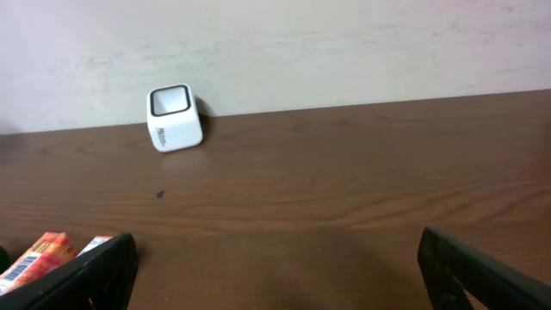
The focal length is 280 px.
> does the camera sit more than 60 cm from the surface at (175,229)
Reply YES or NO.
NO
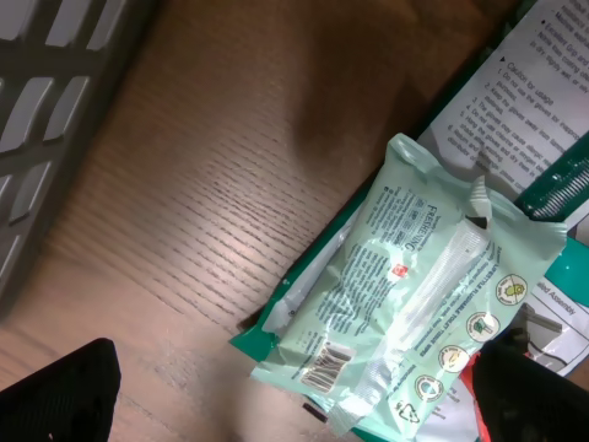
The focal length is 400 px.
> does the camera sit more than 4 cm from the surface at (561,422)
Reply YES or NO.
YES
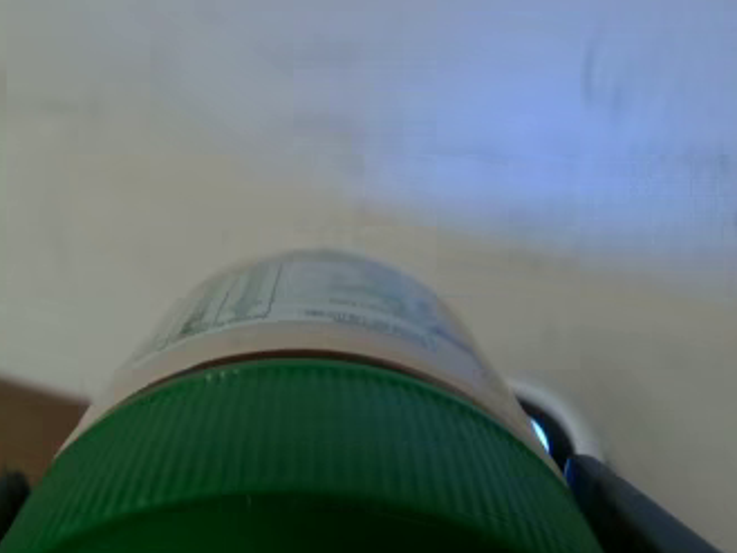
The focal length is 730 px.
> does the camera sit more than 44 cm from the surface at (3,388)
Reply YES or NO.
NO
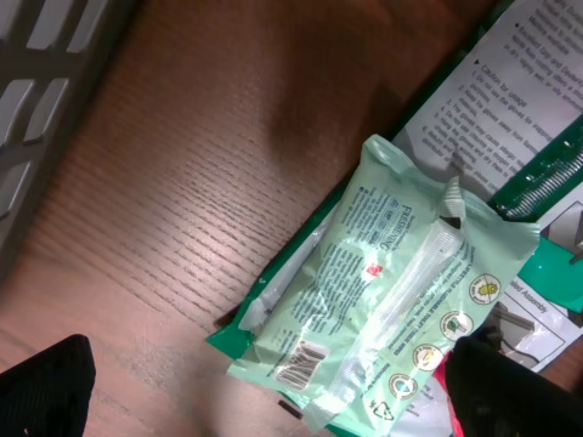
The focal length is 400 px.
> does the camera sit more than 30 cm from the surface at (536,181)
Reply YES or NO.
NO
